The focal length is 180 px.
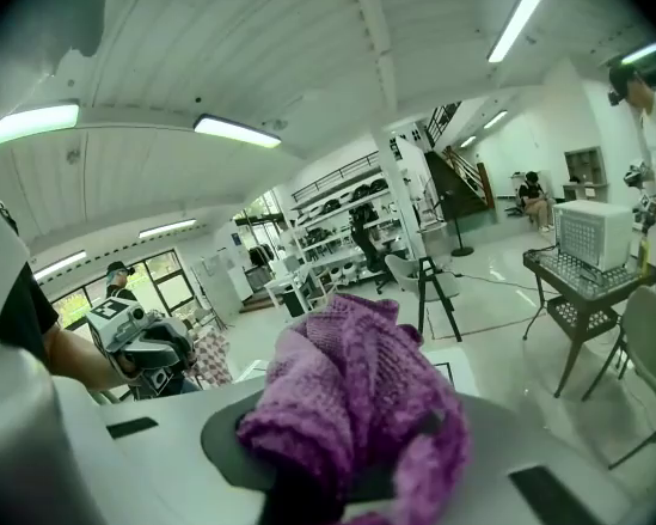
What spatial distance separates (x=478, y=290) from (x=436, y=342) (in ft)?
3.320

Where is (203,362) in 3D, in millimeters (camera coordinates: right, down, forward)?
(-1369, 1076, 1563)

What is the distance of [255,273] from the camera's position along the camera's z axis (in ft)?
20.566

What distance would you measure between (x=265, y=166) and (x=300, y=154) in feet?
2.543

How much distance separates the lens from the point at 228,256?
5.692 meters

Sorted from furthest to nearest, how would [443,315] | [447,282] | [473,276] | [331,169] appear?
1. [331,169]
2. [473,276]
3. [443,315]
4. [447,282]

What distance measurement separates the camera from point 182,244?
4.585 m

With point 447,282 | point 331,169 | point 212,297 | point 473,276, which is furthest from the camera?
point 331,169

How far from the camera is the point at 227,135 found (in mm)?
1645

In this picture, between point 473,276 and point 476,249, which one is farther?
point 476,249

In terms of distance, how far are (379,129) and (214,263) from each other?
5.510 metres

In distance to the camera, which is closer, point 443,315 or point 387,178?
point 443,315

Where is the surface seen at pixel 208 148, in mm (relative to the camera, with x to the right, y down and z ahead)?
(-1677, -1655, 2103)

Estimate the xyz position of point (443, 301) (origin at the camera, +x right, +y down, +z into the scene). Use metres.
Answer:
(0.883, 0.285, 1.221)

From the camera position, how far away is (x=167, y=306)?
390.6 centimetres

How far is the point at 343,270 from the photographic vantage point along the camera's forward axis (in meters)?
3.634

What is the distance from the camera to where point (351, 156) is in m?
8.481

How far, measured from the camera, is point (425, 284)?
4.254 feet

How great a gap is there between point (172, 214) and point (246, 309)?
3231 mm

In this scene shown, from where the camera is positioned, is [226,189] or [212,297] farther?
[212,297]

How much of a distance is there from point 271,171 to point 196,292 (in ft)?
13.195

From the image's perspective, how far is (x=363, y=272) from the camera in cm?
358.6

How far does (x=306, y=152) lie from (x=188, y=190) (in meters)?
2.512
